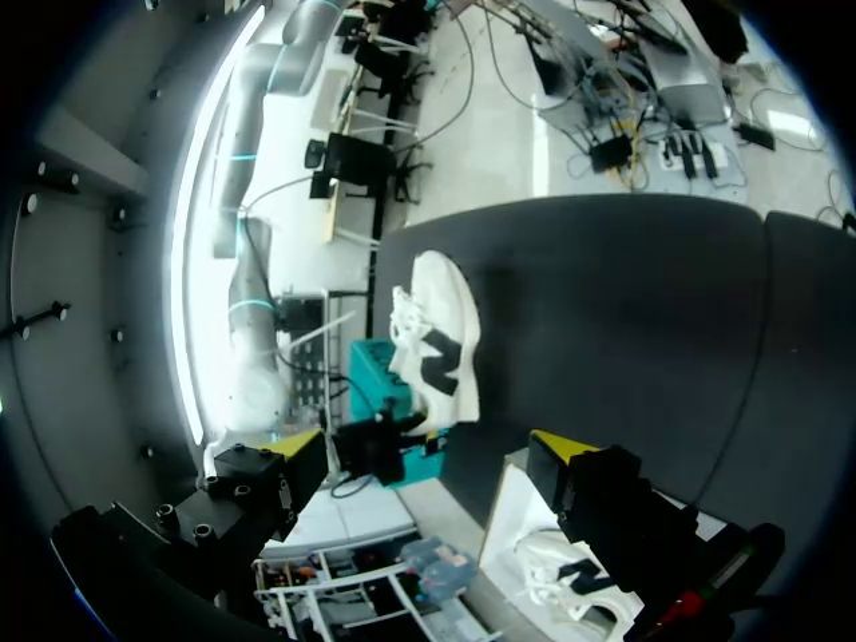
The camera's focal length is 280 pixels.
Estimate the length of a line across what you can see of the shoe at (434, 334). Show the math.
True span ≈ 27.9 cm
Edge pixels: (434, 252), (434, 431)
Span in the image = 431 - 252 = 179 px
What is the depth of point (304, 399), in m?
2.956
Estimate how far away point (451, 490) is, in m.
0.667
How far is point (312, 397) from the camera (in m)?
3.003
